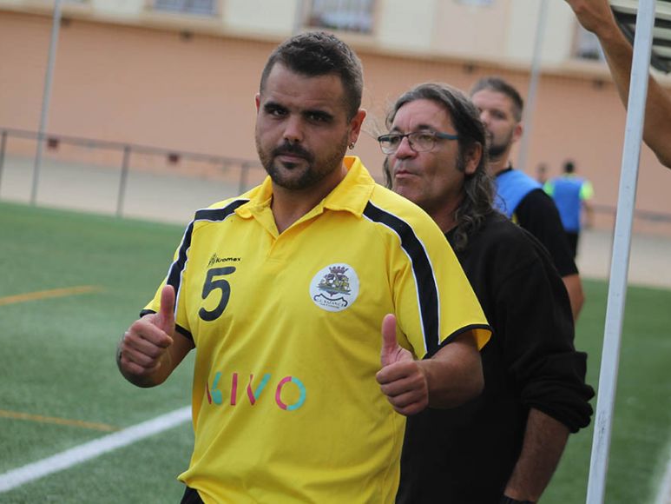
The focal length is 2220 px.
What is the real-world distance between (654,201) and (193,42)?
1652 centimetres

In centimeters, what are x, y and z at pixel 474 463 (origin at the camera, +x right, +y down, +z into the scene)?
(44, 67, 701)

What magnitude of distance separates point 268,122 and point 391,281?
548 mm

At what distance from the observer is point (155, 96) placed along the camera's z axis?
74.3 metres

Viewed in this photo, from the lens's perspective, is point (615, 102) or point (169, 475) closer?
point (169, 475)

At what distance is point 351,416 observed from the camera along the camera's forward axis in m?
5.50

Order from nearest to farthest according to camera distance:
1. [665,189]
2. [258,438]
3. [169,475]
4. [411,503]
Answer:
[258,438]
[411,503]
[169,475]
[665,189]

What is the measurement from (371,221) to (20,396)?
383 inches

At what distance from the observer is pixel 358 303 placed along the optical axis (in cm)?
550

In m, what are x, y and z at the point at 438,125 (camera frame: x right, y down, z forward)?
(0.37, -0.45, 7.86)

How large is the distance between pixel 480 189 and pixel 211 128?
218 ft

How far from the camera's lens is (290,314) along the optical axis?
18.2 ft

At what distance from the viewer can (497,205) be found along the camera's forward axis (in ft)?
30.6

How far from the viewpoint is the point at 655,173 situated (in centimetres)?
6794

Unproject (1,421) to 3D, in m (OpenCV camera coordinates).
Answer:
(-2.08, 1.06, 13.87)

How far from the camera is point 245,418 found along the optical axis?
5.60m

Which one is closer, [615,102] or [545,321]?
[545,321]

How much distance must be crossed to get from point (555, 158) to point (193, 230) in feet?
214

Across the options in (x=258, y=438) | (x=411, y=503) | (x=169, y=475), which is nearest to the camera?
(x=258, y=438)

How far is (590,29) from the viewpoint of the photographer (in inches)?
237

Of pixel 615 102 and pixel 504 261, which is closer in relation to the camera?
pixel 504 261

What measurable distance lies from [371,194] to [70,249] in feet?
89.4

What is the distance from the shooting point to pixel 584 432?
18.2 meters
